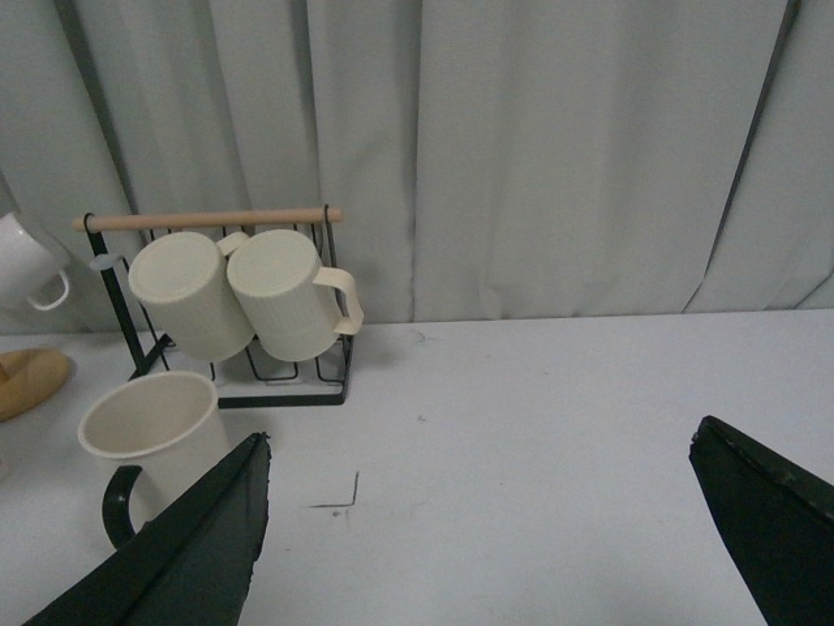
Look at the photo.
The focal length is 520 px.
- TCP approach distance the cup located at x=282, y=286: 0.290 m
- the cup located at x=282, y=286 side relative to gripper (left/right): left
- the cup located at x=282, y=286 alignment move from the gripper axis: 0.115 m left, then 0.112 m down
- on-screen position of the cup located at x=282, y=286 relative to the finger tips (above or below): above
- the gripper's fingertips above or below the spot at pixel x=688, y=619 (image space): above
